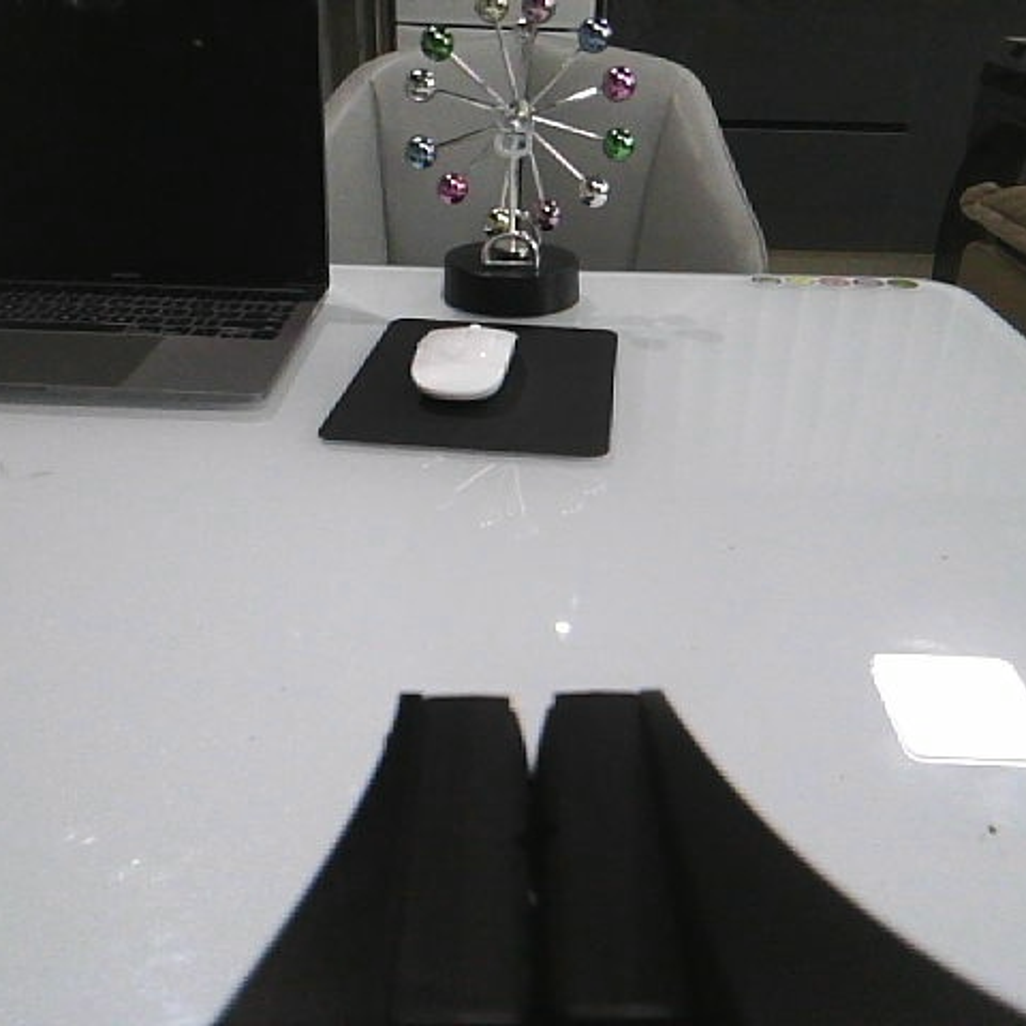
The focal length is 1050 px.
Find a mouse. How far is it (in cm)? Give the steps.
Position in the image: (462, 360)
Endpoints: (412, 359), (510, 368)
Apparent size = √((510 - 412)² + (368 - 359)²) = 98 px
Real size ≈ 6.0 cm
Distance = focal length · real size / apparent size = 1050 · 6.0 / 98 = 64.3 cm
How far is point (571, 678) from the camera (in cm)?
40.6
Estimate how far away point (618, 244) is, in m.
1.027
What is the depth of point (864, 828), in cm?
34.2
